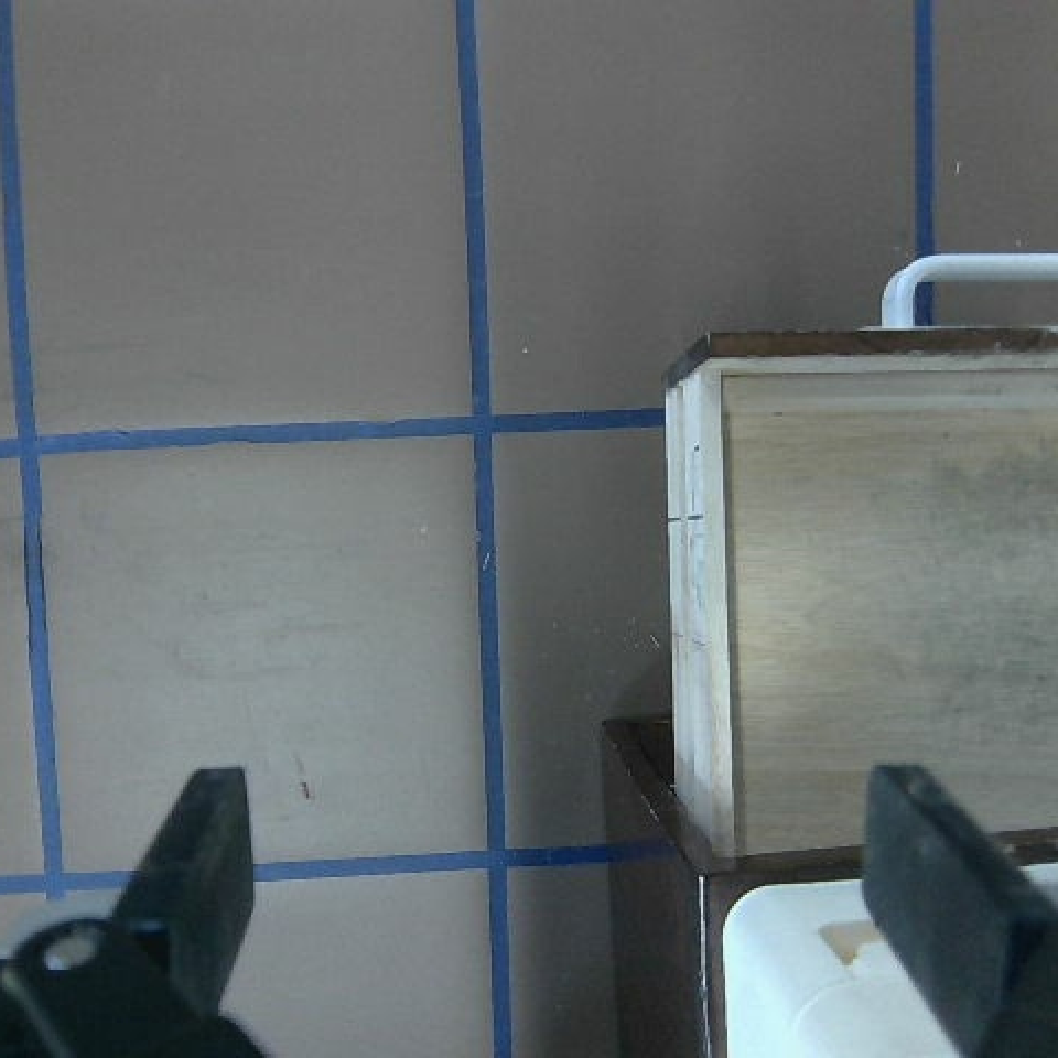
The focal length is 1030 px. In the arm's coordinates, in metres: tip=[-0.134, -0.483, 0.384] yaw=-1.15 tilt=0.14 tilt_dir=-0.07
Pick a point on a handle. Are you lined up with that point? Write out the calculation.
Handle: pixel (946, 265)
Spot straight below the gripper: (473, 537)
Offset right in the image ≈ 0.182 m
Offset up in the image ≈ 0.118 m
Image right, in the arm's axes = (cos(yaw), sin(yaw)) = (cos(-1.15), sin(-1.15)) = (0.408, -0.913)
Image up, in the arm's axes = (-sin(yaw), cos(yaw)) = (0.913, 0.408)
Move = offset right × image right + offset up × image up = 0.182 × (0.408, -0.913) + 0.118 × (0.913, 0.408) = (0.182, -0.118) m
New position = tip + move = (-0.134, -0.483) + (0.182, -0.118) = (0.048, -0.601) m
Length of the move = √(0.182² + (-0.118)²) = 0.217 m
Lined up (within 0.02 m)? 0.217 ≥ 0.02, so no
